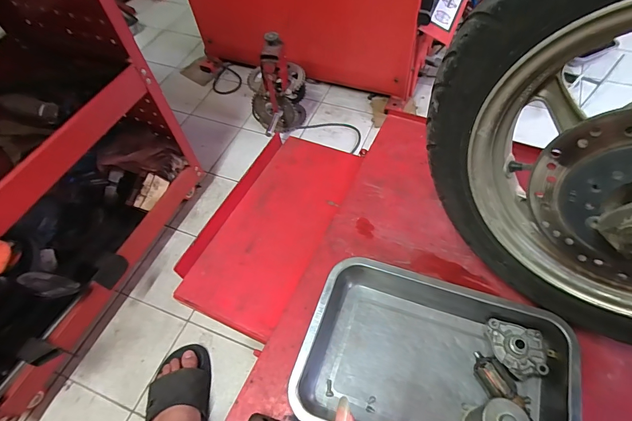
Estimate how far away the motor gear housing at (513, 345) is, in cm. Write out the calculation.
Endpoints: (490, 348), (546, 348)
True size ≈ 7.0 cm
Size in pixels = 546 − 490 = 56 px
Focal length ≈ 370 px
Distance = focal length × true size / size in pixels = 370 × 7.0 / 56 = 46.2 cm
